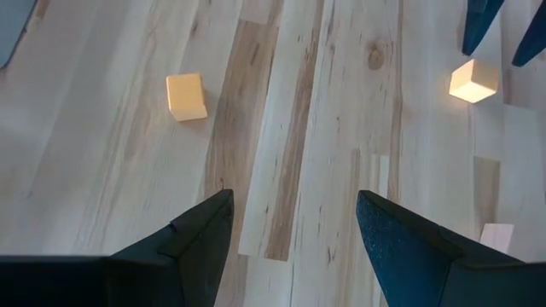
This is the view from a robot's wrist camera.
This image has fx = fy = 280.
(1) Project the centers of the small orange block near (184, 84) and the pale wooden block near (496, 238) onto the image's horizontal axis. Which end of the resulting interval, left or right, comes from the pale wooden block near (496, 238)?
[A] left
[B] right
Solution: [B]
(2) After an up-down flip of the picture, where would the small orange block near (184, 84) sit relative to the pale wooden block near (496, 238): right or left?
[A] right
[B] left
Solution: [B]
